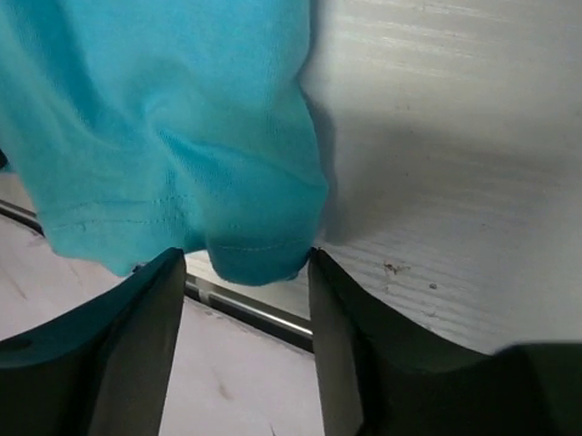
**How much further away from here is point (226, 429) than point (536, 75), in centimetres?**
I'd say 20.0 centimeters.

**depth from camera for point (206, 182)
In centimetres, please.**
Depth: 12.9 centimeters.

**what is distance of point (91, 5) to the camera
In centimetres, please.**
Its depth is about 11.7 centimeters.

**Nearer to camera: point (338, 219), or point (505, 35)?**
Pretty sure it's point (505, 35).

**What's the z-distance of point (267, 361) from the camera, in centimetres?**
Depth: 21.0 centimeters.

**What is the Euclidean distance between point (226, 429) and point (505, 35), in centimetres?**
Looks like 27.3 centimeters.

